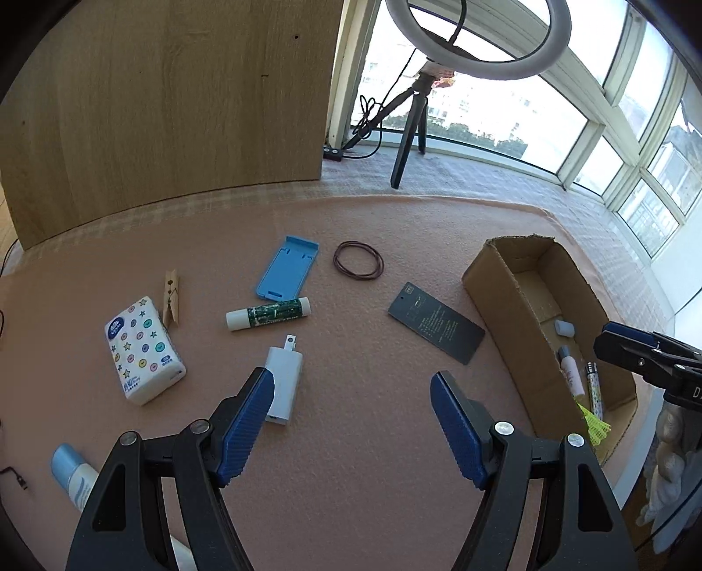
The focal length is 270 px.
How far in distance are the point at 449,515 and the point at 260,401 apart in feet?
0.60

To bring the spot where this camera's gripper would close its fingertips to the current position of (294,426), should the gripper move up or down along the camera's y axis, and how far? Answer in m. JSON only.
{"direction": "down", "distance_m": 0.058}

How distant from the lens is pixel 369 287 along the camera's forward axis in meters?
0.27

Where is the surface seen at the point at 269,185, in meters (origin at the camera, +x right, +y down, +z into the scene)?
(-0.115, -0.159, 0.338)

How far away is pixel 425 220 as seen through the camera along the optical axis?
1.147 feet

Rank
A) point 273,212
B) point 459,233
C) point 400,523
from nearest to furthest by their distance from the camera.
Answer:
point 400,523 < point 273,212 < point 459,233

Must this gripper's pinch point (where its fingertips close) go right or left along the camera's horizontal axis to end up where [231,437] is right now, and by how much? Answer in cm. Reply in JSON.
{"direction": "left", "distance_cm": 3.6}

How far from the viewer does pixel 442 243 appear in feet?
1.08

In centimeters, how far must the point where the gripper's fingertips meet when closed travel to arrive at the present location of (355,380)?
8.5

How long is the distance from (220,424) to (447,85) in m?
0.51

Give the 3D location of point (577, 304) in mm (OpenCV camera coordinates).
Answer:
(312, 6, 279)

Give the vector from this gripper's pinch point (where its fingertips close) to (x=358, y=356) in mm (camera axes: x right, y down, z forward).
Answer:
(5, 12, 92)

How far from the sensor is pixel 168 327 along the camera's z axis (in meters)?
0.20

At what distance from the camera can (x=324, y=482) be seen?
160 millimetres

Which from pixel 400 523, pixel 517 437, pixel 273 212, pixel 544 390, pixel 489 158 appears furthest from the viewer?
pixel 489 158

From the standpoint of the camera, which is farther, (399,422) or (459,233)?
(459,233)

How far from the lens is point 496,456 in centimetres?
6.1

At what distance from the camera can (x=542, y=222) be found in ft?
1.52

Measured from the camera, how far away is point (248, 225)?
0.28 m

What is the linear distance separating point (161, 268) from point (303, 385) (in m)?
0.19

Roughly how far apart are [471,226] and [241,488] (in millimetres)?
419

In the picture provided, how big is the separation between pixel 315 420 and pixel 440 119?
63.8 centimetres

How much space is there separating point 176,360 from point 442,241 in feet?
1.05

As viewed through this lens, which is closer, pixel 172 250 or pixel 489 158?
pixel 172 250

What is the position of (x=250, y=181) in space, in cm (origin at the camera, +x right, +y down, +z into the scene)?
(-14.0, -16.1, 32.6)

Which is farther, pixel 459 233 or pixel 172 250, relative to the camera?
pixel 459 233

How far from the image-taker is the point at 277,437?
172 millimetres
